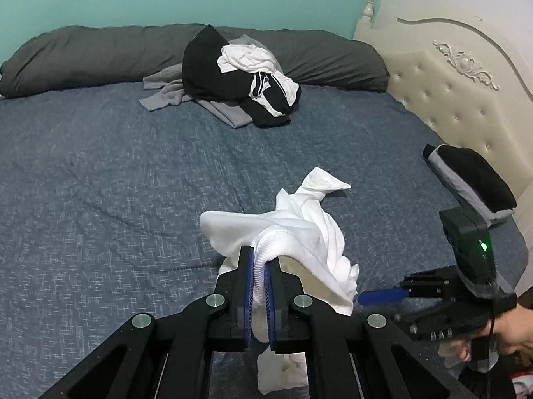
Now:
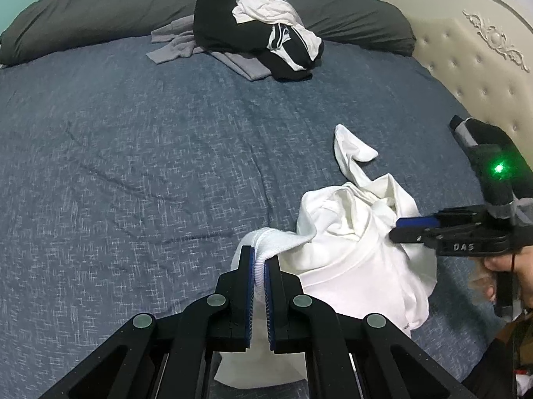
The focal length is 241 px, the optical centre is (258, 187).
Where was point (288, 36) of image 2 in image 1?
[267, 84]
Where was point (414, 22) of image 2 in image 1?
[388, 58]
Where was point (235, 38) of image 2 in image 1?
[220, 87]
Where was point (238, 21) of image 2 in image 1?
[222, 70]
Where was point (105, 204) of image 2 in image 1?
[108, 238]
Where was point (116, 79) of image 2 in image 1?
[112, 123]
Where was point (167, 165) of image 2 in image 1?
[162, 205]
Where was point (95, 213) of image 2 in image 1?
[99, 245]
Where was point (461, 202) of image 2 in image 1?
[435, 224]
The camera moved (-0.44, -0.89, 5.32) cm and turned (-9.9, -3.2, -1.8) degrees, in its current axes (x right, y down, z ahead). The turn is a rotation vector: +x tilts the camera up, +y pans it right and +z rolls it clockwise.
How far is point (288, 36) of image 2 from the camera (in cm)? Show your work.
Match in image 1: (267, 84)
Lens distortion: too large to triangulate
Estimated depth ≈ 58.8 cm
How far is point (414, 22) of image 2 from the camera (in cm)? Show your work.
Match in image 1: (388, 58)
Lens distortion: too large to triangulate
Estimated depth ≈ 79.5 cm
